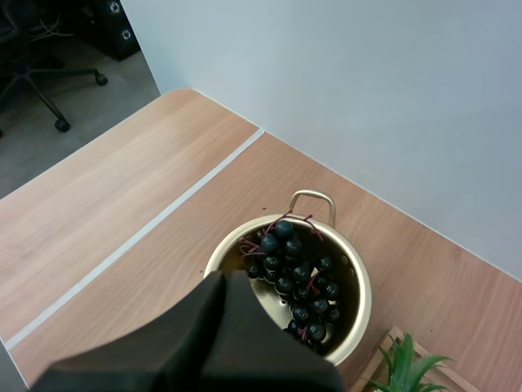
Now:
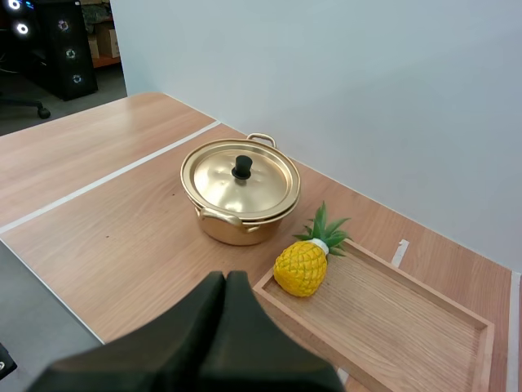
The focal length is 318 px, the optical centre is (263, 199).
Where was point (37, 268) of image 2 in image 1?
out of view
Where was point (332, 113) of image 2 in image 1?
[428, 145]
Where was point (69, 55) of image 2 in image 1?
[114, 10]
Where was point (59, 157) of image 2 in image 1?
[74, 216]
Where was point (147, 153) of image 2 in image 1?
[172, 198]
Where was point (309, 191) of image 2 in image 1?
[387, 251]
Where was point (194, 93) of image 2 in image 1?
[228, 93]
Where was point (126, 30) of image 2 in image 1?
[137, 12]
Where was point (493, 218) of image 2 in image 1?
out of view
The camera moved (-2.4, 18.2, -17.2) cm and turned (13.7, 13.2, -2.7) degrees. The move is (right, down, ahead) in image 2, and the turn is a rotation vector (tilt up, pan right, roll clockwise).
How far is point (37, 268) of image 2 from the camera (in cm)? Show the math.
Match in image 1: out of view, so can't triangulate
Depth by eye ≈ 38.2 cm
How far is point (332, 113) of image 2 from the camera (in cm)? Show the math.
Match in image 1: (428, 145)
Lens distortion: small
With the camera's turn undone = (428, 145) rotated by (-13.7, -13.2, 2.7) degrees = (343, 229)
Parallax in y = 229 − 113 = 116 px
Pixels from centre = 229 − 199 = 30 px
Depth = (focal length × move down − pixels from centre × move ahead) / parallax = (318 × 18.2 − 30 × (-17.2)) / 116 = (5787.6 − (-516)) / 116 = 6303.6 / 116 = 54.3 cm
